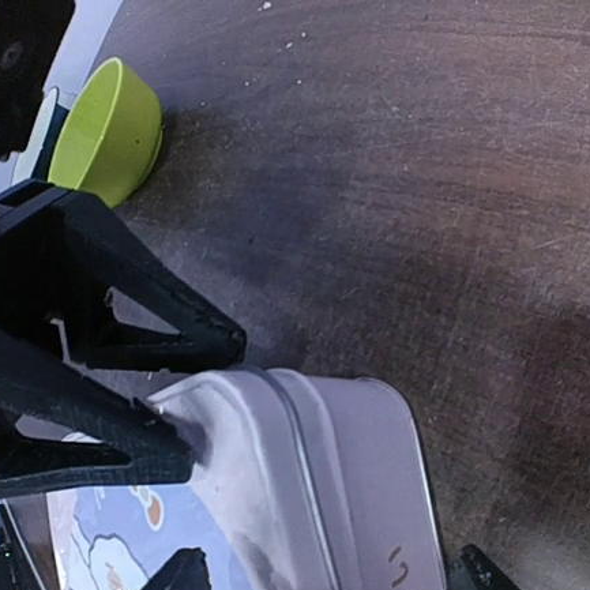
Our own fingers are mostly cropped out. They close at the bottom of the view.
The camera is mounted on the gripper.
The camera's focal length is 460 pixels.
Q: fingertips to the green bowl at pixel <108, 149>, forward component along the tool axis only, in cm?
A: The along-axis distance from the fingertips to the green bowl at pixel <108, 149> works out to 19.9 cm.
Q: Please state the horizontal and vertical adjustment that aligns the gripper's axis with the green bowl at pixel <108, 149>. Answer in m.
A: In gripper coordinates, pointing the fingers straight at the green bowl at pixel <108, 149> calls for a shift of 0.126 m left and 0.085 m up.
